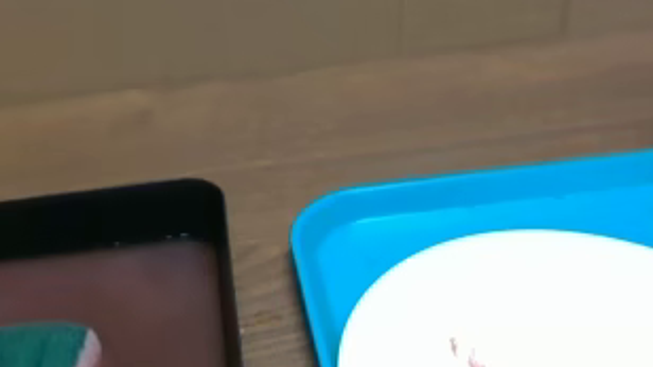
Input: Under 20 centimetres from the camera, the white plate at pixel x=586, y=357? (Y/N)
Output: N.
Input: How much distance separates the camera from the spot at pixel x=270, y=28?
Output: Roughly 59.7 centimetres.
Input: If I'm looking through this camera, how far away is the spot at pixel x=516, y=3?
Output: Roughly 62.9 centimetres.
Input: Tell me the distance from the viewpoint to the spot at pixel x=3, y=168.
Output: Roughly 48.1 centimetres.
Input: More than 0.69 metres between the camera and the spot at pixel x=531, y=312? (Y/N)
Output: N.
